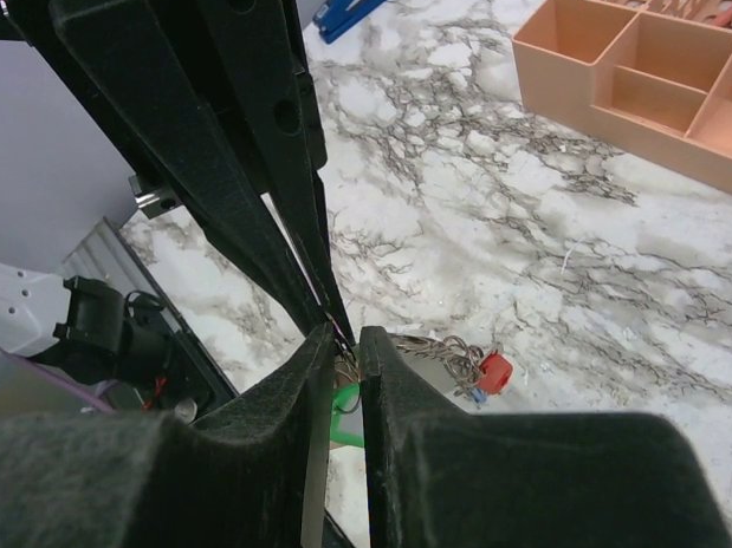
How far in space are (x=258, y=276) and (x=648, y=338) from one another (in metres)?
0.318

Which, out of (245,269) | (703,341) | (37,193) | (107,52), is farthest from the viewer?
(37,193)

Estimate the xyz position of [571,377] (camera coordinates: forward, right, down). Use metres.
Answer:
(0.364, 0.163, 0.082)

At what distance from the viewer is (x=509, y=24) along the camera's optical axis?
1.785 ft

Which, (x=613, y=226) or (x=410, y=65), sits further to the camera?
(x=410, y=65)

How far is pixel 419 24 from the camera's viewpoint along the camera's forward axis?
1.988 ft

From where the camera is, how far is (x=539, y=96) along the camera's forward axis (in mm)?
451

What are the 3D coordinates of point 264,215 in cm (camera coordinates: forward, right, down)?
(14.3, -3.1, -1.8)

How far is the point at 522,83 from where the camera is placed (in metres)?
0.453

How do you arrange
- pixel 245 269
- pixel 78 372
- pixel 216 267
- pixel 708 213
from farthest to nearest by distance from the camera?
1. pixel 216 267
2. pixel 78 372
3. pixel 708 213
4. pixel 245 269

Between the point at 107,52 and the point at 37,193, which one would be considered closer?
the point at 107,52

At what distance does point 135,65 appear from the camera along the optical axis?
4.37 inches

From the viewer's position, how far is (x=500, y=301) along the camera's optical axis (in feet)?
1.352

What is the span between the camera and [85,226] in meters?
0.699

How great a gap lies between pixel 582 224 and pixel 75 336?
0.460 metres

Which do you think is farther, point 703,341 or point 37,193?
point 37,193

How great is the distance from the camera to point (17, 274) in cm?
39.2

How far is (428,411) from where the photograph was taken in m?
0.080

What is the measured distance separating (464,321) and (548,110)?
22.9 centimetres

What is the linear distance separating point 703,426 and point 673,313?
0.276ft

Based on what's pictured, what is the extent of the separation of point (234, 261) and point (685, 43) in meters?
0.396

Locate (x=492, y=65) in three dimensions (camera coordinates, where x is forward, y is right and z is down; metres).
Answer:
(0.528, 0.144, -0.238)

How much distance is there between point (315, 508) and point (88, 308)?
0.429m
